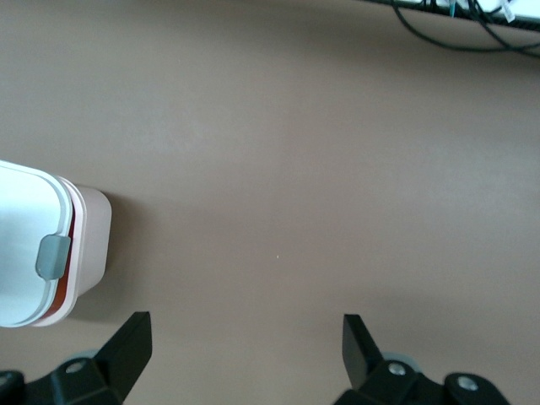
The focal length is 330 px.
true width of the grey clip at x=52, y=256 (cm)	4.4
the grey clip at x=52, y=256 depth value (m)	0.476
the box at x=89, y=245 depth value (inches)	20.6
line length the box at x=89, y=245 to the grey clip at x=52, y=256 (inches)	2.2
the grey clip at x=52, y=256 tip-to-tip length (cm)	7.1
